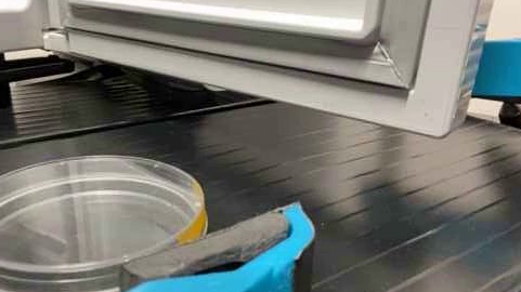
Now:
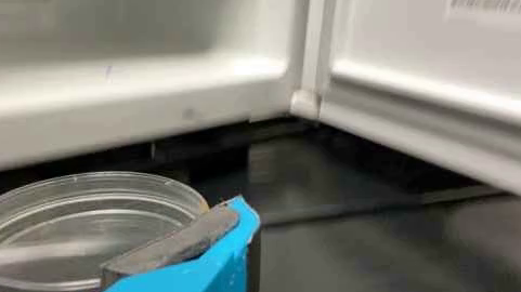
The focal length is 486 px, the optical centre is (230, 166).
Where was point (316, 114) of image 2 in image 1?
[67, 50]
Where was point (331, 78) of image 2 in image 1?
[71, 6]
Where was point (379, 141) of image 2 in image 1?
[118, 64]
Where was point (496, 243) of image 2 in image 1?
[214, 137]
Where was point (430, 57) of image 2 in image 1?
out of view
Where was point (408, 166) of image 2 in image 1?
[163, 94]
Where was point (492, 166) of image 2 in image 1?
[195, 65]
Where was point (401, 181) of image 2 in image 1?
[151, 105]
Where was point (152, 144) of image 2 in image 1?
out of view
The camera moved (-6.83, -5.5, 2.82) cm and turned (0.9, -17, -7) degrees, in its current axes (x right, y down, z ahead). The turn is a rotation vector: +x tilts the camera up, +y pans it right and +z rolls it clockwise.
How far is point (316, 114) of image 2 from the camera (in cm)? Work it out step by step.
Same point in image 1: (67, 50)
Lens distortion: small
With the camera's turn undone = (67, 50) rotated by (-0.9, 17, 7) degrees = (231, 54)
Shift in x = 231 - 316 = -85 px
Pixels from centre = 231 - 230 = 1 px
Depth = (focal length * move right - pixels from centre * move ahead) / shift = (486 * (-6.83) - 1 * 2.82) / (-85) = (-3319.38 - 2.82) / (-85) = -3322.2 / (-85) = 39.1 cm
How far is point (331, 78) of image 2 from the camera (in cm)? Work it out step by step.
Same point in image 1: (71, 6)
Lens distortion: small
With the camera's turn undone = (71, 6) rotated by (-0.9, 17, 7) degrees = (239, 13)
Shift in x = 239 - 331 = -92 px
Pixels from centre = 239 - 230 = 9 px
Depth = (focal length * move right - pixels from centre * move ahead) / shift = (486 * (-6.83) - 9 * 2.82) / (-92) = (-3319.38 - 25.38) / (-92) = -3344.76 / (-92) = 36.4 cm
